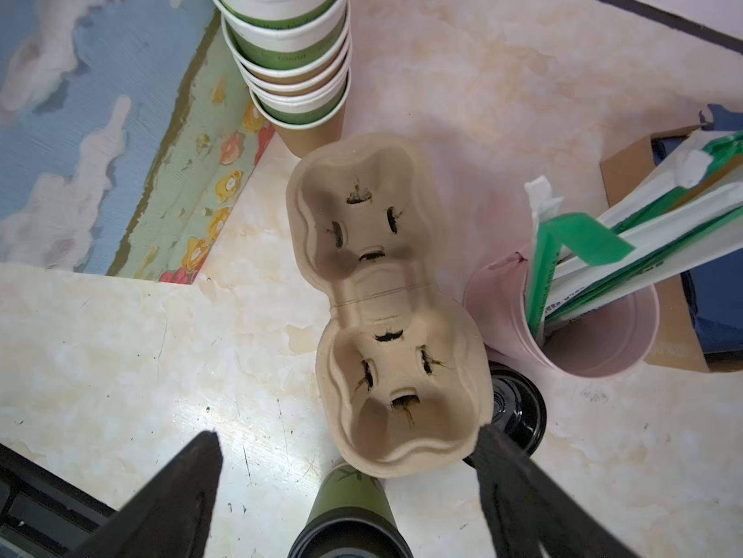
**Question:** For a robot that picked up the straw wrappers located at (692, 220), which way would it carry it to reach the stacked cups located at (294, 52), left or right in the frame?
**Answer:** left

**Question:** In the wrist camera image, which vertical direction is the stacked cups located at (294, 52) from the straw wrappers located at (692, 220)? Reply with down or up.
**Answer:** up

